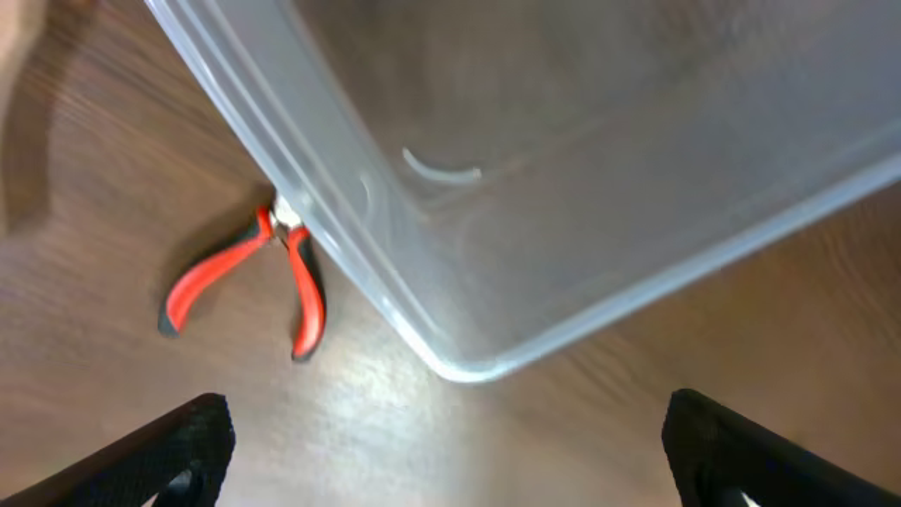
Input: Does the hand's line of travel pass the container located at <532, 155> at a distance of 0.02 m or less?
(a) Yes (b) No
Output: b
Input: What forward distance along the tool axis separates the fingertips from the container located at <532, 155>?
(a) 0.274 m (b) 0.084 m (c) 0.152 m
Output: c
